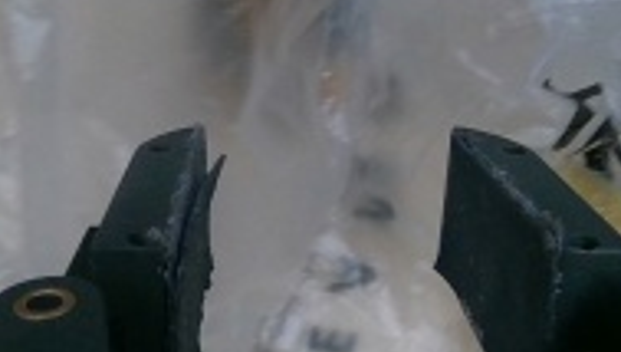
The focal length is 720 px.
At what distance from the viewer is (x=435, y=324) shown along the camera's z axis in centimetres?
23.1

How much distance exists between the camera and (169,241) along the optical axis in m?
0.076

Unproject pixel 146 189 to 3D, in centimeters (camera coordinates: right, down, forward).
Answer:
(-2.0, 0.2, 8.6)

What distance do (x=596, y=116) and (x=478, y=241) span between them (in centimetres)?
15.2

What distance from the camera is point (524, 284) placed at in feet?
0.270

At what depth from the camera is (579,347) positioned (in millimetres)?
78

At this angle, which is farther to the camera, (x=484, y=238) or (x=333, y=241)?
(x=333, y=241)

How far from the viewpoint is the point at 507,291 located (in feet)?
0.285

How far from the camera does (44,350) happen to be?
63mm

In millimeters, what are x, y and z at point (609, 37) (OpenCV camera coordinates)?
(98, -46, 238)

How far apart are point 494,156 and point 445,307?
0.474ft

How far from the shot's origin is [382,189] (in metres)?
0.246

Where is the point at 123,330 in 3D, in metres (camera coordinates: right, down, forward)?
(-0.020, 0.016, 0.075)

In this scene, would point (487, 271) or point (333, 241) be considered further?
point (333, 241)

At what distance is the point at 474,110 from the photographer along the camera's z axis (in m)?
0.242

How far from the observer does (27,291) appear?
7.1 centimetres

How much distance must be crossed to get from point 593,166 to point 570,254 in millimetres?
164

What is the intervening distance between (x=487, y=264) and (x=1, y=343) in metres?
0.058

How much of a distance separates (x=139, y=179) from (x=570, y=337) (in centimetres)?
5.3
